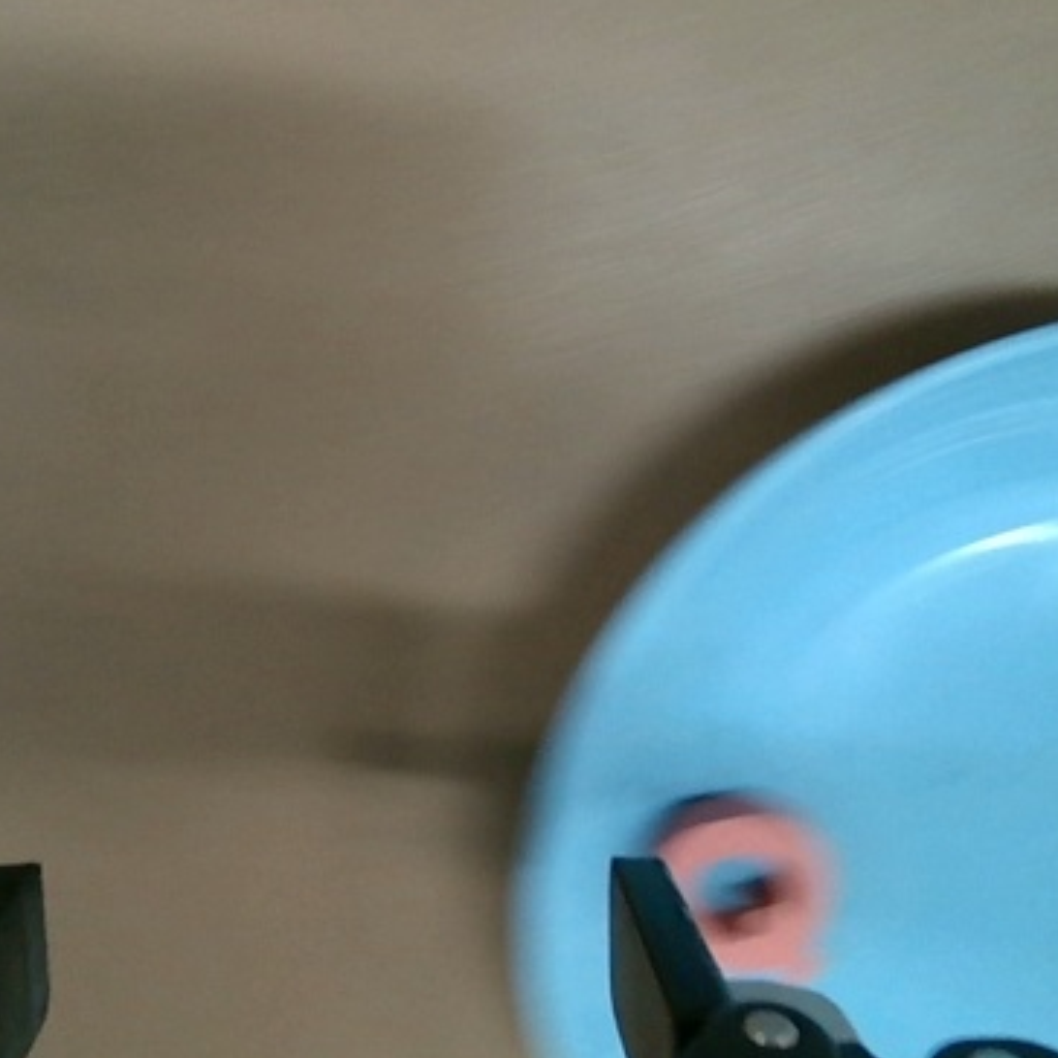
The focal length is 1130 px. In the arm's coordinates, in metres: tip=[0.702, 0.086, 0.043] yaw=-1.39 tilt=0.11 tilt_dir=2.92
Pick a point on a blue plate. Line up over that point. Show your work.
Blue plate: at (995, 632)
Spot straight below the gripper: (348, 757)
Error right in the picture ≈ 0.114 m
Error up in the picture ≈ 0.026 m
Picture right, in the arm's axes = (cos(yaw), sin(yaw)) = (cos(-1.39), sin(-1.39)) = (0.180, -0.984)
Picture up, in the arm's axes = (-sin(yaw), cos(yaw)) = (0.984, 0.180)
Move = error right × picture right + error up × picture up = 0.114 × (0.180, -0.984) + 0.026 × (0.984, 0.180) = (0.046, -0.107) m
Target = tip + move = (0.702, 0.086) + (0.046, -0.107) = (0.748, -0.021) m
Length of the move = √(0.046² + (-0.107)²) = 0.116 m
Lined up before moving (within 0.02 m)? 0.116 ≥ 0.02, so no
